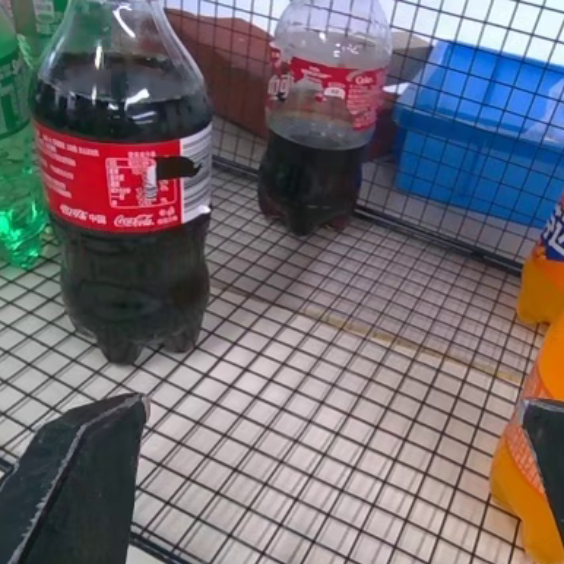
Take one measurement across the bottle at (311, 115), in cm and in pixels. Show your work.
Physical size ≈ 6.3 cm
Edge pixels: (266, 111), (375, 121)
Apparent size = sqrt((375 - 266)^2 + (121 - 111)^2) = 109 px
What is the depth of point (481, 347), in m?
0.305
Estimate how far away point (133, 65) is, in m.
0.194
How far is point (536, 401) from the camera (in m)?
0.105
